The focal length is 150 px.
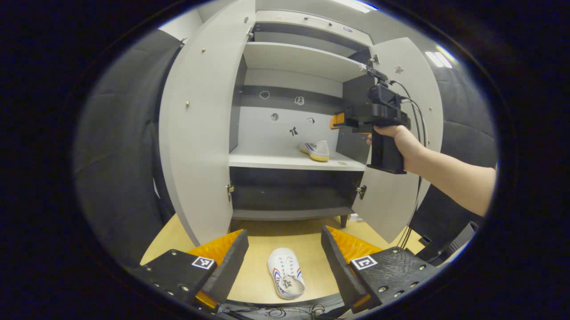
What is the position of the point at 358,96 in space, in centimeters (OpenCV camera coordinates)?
(32.1, -32.4, 50.7)

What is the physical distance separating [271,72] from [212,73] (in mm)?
472

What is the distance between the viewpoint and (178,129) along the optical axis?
5.19 inches

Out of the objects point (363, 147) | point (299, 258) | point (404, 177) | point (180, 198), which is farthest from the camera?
point (363, 147)

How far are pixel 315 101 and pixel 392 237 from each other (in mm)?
700

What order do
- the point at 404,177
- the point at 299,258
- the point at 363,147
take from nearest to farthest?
the point at 404,177
the point at 299,258
the point at 363,147

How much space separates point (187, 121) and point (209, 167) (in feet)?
0.409

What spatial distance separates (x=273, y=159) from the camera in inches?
18.26

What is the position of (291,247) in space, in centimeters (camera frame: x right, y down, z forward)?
(2.4, 36.0, 43.1)

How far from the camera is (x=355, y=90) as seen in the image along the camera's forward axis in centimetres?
52.0

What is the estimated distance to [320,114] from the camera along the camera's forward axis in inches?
24.92

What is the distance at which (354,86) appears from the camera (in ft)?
1.703

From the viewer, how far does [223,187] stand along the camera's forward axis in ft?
1.144

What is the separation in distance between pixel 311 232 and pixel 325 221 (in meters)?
0.112

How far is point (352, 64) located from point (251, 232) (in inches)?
33.66

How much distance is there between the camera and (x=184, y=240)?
346 millimetres

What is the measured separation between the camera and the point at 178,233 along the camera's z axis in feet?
1.208

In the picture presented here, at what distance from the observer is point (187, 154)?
0.162 meters

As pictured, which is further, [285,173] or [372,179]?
[285,173]

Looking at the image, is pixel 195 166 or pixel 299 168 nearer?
pixel 195 166

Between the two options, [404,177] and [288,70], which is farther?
[288,70]

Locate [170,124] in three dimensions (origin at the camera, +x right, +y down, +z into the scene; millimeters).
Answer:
(-125, -46, 113)

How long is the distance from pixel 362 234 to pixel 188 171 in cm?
69.3
